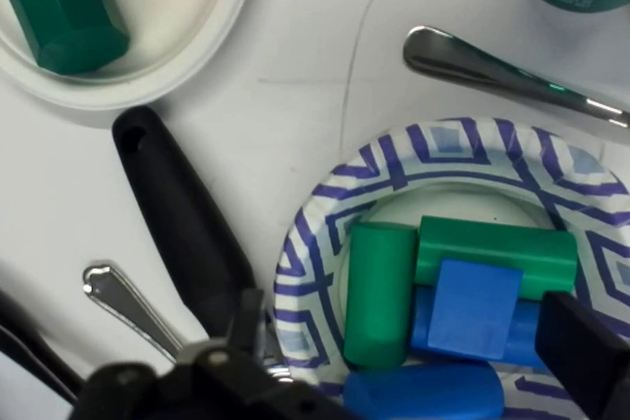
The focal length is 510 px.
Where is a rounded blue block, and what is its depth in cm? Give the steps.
Position in the image: (421, 392)
Edges: (342, 396), (501, 389)
Apparent size = √((501 − 342)² + (396 − 389)²) = 159 px
Actual size ≈ 6.1 cm
Distance = focal length × actual size / apparent size = 510 × 6.1 / 159 = 19.6 cm
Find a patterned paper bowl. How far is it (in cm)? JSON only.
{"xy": [624, 278], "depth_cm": 18.2}
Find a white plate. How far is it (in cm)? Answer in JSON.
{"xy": [165, 80], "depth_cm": 22.5}
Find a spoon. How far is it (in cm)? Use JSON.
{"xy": [522, 80], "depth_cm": 21.4}
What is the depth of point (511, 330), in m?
0.188
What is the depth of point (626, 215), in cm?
17.8
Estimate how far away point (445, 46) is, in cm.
21.6
